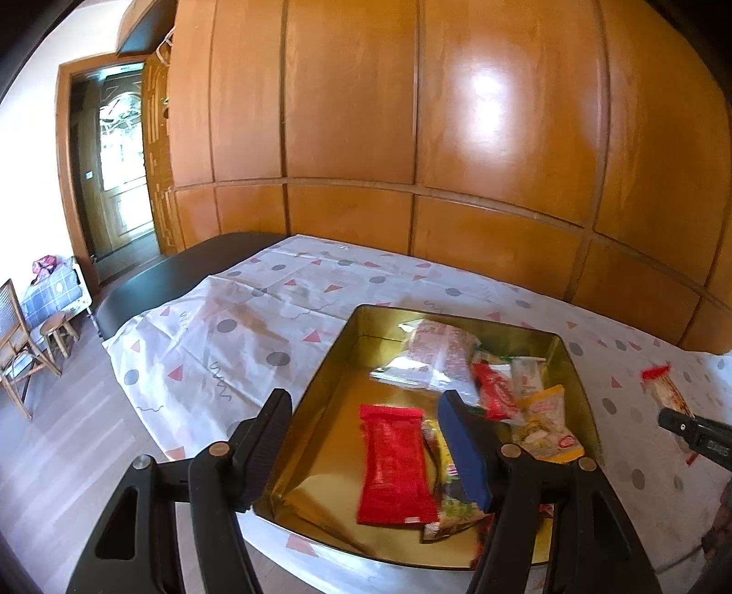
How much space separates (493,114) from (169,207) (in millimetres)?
1436

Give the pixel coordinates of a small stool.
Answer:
[57,329]

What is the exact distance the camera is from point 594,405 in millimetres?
265

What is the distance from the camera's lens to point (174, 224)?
113.2 cm

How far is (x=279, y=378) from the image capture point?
0.315m

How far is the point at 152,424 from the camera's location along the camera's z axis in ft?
0.831

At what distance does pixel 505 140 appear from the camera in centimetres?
41.1

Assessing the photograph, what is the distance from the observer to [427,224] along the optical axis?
588 millimetres

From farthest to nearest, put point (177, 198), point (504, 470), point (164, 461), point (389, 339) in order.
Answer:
point (177, 198) → point (389, 339) → point (164, 461) → point (504, 470)

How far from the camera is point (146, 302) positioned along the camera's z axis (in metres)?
0.463

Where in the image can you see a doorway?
(119, 174)

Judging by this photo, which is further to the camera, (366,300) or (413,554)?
(366,300)

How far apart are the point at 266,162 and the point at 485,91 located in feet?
2.027

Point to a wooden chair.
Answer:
(18, 338)

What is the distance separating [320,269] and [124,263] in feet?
10.779

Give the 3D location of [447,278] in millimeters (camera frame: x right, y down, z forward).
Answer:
(164, -77, 530)

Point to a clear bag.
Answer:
(439, 352)

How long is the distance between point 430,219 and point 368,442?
0.500 meters

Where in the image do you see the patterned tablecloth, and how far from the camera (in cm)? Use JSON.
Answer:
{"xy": [238, 338], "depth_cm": 35.9}

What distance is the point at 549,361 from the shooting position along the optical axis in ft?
1.023

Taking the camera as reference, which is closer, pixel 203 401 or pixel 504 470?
pixel 504 470

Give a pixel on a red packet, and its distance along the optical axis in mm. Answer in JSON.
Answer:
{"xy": [394, 462], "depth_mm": 210}

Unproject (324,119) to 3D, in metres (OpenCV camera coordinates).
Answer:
(-0.095, -0.487, 0.558)
